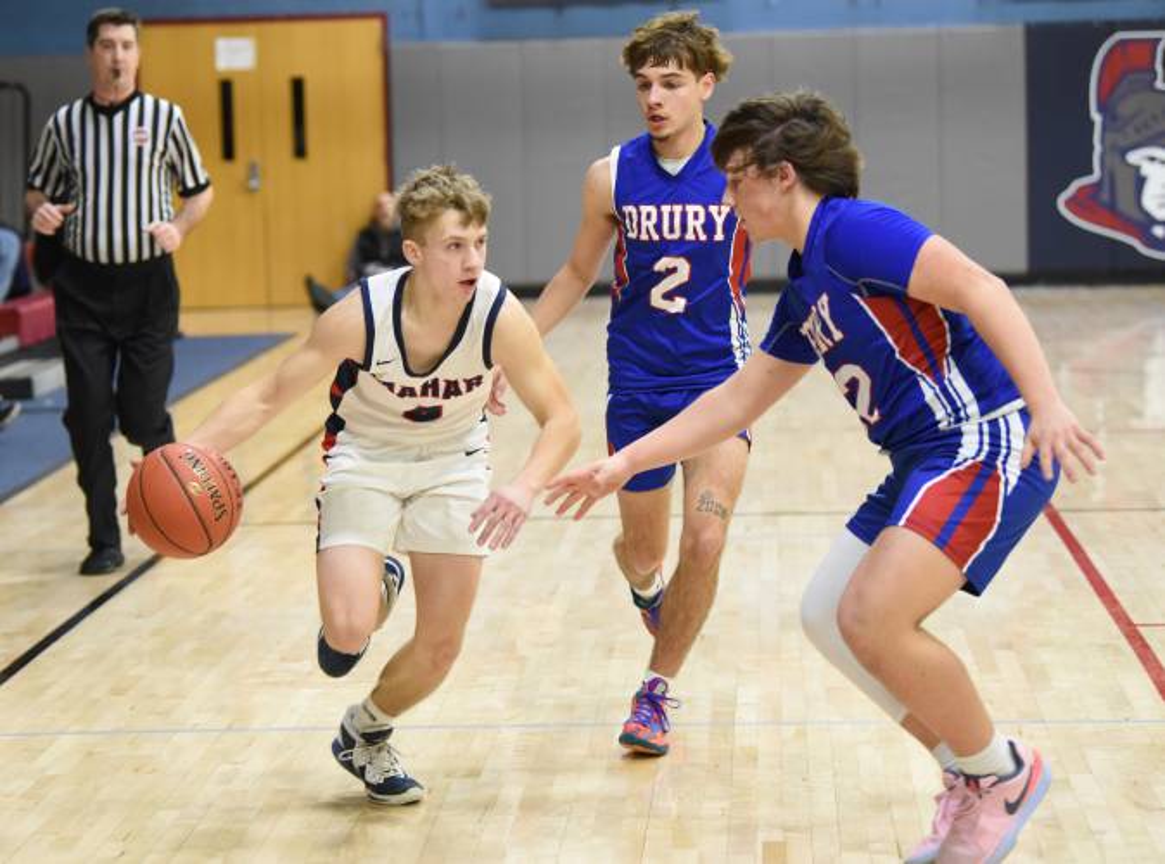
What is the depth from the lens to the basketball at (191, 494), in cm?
774.0
